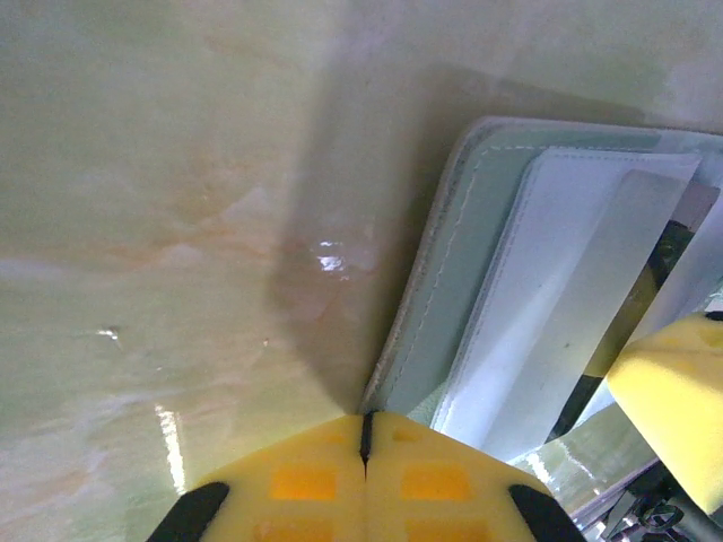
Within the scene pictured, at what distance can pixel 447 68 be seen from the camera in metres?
0.06

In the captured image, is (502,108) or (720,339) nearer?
(502,108)

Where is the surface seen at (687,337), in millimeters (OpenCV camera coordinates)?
(101, 21, 136)

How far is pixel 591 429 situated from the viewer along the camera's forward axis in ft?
0.69

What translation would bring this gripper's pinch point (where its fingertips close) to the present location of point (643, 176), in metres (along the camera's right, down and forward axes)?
(0.064, -0.051, 0.006)

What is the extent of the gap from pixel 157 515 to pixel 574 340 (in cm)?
10.8

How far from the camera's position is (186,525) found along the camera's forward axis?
0.05 meters

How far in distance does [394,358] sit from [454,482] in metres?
0.03

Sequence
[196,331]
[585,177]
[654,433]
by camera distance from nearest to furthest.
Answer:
[196,331], [585,177], [654,433]

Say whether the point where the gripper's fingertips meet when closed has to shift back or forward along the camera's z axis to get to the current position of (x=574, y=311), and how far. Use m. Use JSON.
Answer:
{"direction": "forward", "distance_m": 0.019}

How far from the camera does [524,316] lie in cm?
10.1

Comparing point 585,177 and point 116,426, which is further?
point 585,177

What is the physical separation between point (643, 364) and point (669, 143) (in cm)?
6.3

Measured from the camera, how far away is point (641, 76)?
8.6 centimetres

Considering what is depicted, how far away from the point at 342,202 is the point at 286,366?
0.03 meters

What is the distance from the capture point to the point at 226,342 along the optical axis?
0.210ft

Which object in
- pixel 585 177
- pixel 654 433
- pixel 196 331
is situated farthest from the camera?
pixel 654 433

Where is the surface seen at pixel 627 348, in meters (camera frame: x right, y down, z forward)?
(0.082, 0.024, 0.136)

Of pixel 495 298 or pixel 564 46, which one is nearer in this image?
pixel 564 46

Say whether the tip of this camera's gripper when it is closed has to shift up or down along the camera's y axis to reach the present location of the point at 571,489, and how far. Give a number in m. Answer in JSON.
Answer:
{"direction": "down", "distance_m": 0.097}

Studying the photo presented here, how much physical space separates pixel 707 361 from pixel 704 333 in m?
0.02

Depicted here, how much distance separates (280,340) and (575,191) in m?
0.06

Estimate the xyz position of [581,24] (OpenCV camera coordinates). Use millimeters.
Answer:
(35, -40, 70)

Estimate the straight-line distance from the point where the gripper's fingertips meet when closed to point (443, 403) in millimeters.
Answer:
19

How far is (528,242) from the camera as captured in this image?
8.7 cm

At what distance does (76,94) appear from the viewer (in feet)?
0.13

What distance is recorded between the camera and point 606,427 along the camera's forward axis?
223 mm
